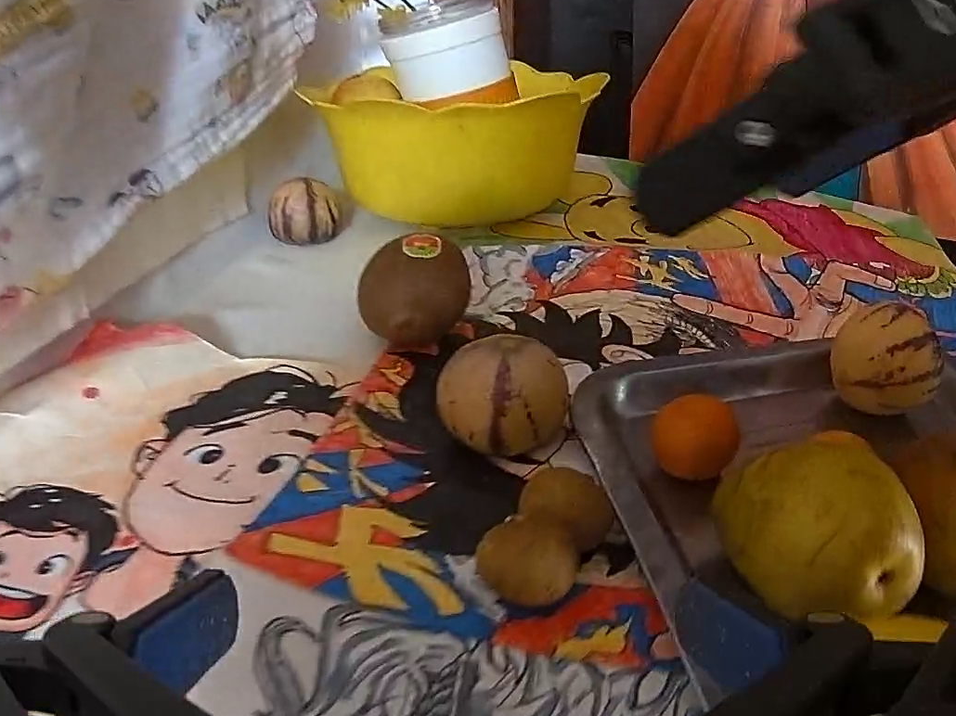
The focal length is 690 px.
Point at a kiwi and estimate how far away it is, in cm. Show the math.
Location: (412, 283)
Edges: (357, 289), (470, 289)
Size in the image = 470 - 357 = 113 px
Real size ≈ 5.4 cm
Distance from the camera = focal length * real size / size in the image = 690 * 5.4 / 113 = 33.0 cm
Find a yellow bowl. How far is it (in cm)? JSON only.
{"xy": [458, 166], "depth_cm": 41.5}
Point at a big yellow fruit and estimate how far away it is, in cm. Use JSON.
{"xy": [820, 526], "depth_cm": 16.2}
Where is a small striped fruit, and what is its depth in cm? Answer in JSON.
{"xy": [886, 350], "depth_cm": 24.3}
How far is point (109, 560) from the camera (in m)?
0.22
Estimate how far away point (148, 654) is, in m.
0.10
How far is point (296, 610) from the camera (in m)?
0.19
